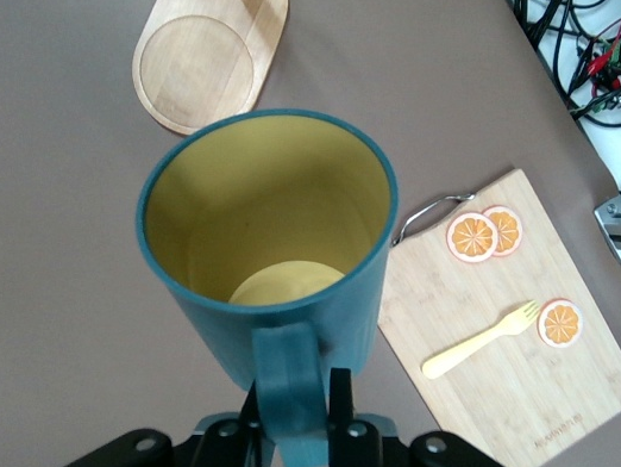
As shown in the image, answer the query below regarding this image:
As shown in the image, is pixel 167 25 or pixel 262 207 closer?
pixel 262 207

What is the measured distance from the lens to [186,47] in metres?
0.50

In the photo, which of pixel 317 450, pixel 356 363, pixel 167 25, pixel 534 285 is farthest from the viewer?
pixel 534 285

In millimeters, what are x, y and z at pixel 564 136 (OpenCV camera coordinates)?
(308, -117, 543)

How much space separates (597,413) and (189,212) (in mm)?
599

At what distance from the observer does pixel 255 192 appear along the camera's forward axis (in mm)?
187

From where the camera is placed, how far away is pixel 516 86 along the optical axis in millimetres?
537

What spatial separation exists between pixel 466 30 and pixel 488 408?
0.45m

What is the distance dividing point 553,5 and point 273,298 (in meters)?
0.53

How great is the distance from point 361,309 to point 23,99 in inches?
20.22

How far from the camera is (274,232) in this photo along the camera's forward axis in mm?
209

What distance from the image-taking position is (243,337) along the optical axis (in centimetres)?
13.4

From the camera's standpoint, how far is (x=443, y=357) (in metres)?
0.53

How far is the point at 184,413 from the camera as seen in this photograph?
0.53 m

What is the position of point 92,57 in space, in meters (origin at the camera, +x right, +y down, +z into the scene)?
(-0.235, -0.189, 0.507)

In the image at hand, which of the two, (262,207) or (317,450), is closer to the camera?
(317,450)

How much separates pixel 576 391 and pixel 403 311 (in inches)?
9.58

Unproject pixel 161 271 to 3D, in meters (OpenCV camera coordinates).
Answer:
(-0.041, 0.010, 0.130)

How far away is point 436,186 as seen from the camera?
53.6 centimetres

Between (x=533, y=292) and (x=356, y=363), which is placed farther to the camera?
(x=533, y=292)

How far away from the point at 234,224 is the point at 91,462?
0.347ft

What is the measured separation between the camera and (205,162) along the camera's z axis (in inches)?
6.53

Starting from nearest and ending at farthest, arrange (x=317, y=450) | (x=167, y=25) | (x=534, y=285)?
1. (x=317, y=450)
2. (x=167, y=25)
3. (x=534, y=285)
